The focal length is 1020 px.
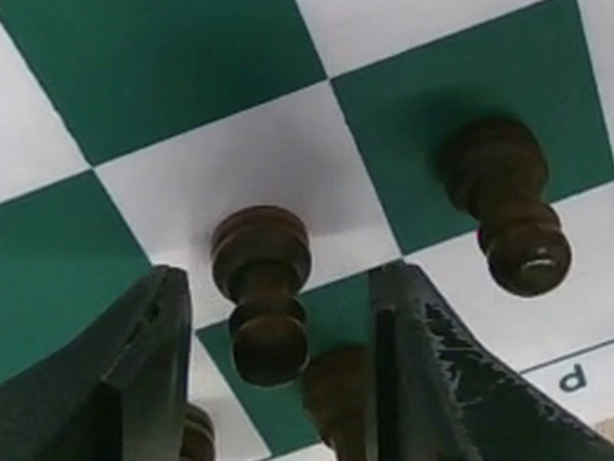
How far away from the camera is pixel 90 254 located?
0.161m

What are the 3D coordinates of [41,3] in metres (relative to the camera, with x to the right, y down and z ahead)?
(-0.035, -0.030, 0.132)

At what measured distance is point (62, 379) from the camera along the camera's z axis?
10.3cm

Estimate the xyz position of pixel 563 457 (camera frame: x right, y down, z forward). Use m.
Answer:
(0.021, 0.019, 0.086)

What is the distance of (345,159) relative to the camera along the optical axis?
154 mm

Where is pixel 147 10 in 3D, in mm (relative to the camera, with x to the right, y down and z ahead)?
(-21, -29, 134)

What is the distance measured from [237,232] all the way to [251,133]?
0.056 ft

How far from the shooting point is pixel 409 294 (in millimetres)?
138

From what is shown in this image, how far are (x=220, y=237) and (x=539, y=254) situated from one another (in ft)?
0.164

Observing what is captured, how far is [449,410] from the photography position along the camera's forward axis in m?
0.096

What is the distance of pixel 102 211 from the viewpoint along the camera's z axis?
0.155 metres

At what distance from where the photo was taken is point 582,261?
0.569 ft

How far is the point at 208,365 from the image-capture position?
7.06 inches

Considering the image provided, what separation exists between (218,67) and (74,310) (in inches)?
2.01

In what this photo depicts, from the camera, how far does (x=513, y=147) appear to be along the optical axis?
0.149 m
